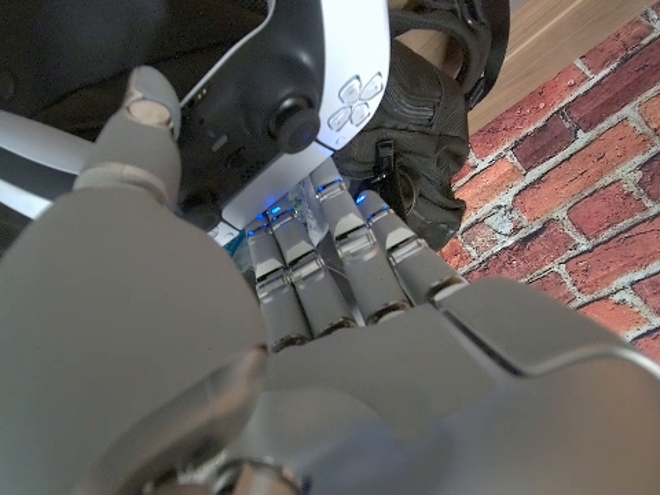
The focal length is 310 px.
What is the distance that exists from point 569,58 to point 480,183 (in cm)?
21.5

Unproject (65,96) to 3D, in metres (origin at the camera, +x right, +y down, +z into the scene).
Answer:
(-0.129, -0.068, 0.138)

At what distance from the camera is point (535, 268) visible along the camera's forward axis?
59.8cm

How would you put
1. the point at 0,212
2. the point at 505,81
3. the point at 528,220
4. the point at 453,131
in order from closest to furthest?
1. the point at 0,212
2. the point at 453,131
3. the point at 505,81
4. the point at 528,220

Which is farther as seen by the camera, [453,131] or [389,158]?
[453,131]

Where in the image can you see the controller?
(278, 112)

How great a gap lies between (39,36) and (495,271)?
683mm

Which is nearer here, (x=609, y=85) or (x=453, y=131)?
(x=453, y=131)

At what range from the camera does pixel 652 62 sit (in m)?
0.541

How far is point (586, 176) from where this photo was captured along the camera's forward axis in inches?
22.44

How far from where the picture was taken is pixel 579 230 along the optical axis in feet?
1.878

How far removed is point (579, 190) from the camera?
0.574 m

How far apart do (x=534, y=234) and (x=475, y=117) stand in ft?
0.733

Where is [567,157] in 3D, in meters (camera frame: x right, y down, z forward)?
(0.410, -0.144, 0.584)

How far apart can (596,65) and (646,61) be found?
2.35 inches

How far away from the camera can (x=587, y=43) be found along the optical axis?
0.540 m

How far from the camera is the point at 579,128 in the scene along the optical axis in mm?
579

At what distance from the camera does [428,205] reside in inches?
13.04
